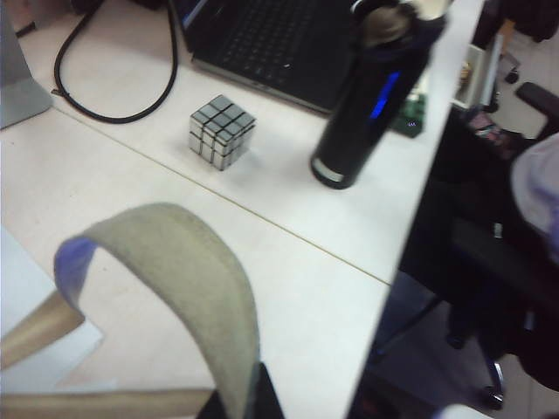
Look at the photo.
Less than 50 centimetres from the camera: is that where the point at <540, 94> is? -> nope
How much distance separates the camera from the point at <29, 99>? (Unit: centimetres) -> 49.7
Compute the depth of the point at <452, 88> in camera coordinates. (Unit: centimetres) -> 74.5
